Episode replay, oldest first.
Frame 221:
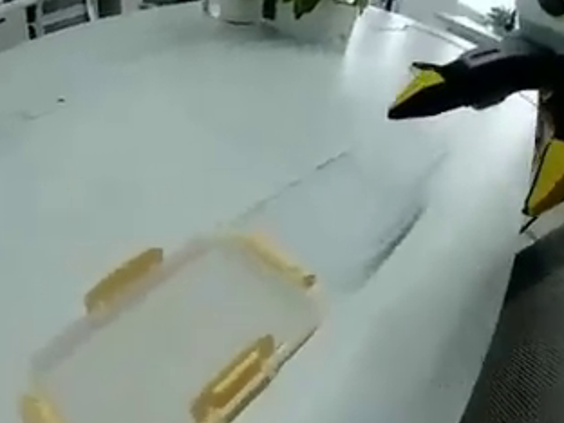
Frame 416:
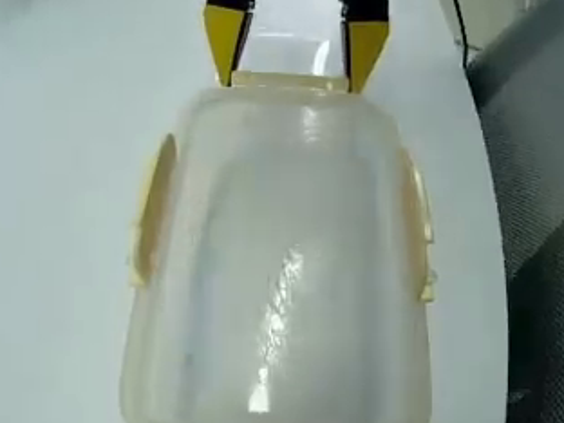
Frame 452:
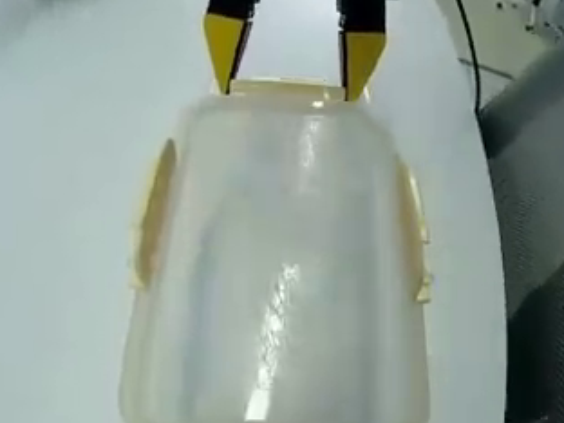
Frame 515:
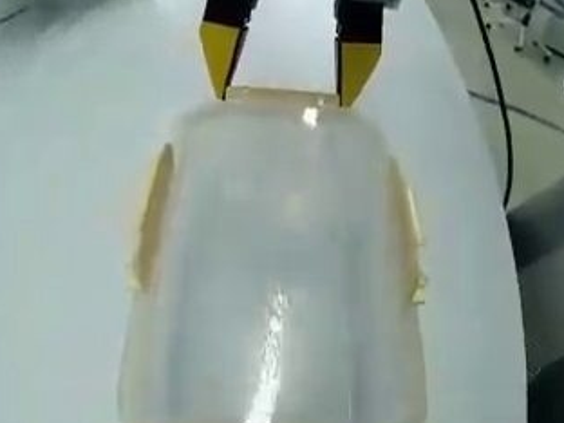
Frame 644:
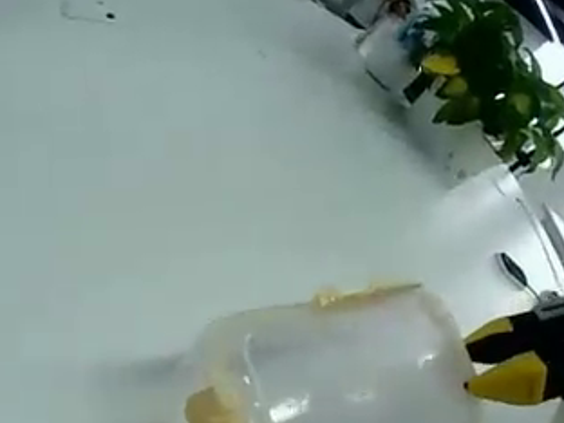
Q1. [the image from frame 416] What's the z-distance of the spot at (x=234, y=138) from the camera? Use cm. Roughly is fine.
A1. Depth: 18 cm.

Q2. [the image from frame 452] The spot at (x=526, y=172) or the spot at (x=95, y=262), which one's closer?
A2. The spot at (x=95, y=262), I think.

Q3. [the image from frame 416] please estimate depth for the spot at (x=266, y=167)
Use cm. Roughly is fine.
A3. The depth is 18 cm.

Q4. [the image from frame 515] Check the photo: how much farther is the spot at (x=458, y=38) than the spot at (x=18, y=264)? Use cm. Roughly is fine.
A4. Looks like 216 cm.

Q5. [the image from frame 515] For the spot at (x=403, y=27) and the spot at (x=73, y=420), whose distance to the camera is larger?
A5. The spot at (x=403, y=27) lies farther out.

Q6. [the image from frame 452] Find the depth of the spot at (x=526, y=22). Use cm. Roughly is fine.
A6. Looks like 250 cm.

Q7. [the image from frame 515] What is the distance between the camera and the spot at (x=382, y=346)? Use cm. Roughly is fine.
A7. Around 17 cm.

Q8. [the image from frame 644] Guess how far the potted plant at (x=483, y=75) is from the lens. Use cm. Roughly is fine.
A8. 56 cm.

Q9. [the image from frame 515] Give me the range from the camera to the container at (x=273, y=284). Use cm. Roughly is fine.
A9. I'd say 18 cm.

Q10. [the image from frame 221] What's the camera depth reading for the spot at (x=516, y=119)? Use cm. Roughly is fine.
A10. 71 cm from the camera.

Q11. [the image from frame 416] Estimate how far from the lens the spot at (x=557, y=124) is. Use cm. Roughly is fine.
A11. 29 cm.

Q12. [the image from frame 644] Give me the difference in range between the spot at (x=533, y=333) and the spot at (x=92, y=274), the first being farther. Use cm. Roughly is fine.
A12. The spot at (x=533, y=333) is farther by 3 cm.

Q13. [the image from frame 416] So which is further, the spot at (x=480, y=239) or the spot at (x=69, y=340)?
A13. The spot at (x=480, y=239) is more distant.

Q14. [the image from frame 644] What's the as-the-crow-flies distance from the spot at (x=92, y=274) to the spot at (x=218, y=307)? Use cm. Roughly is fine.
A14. 8 cm

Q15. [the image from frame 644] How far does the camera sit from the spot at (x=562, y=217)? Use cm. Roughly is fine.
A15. Roughly 396 cm from the viewpoint.

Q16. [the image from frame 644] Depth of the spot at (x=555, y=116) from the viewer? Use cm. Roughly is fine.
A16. It's 52 cm away.

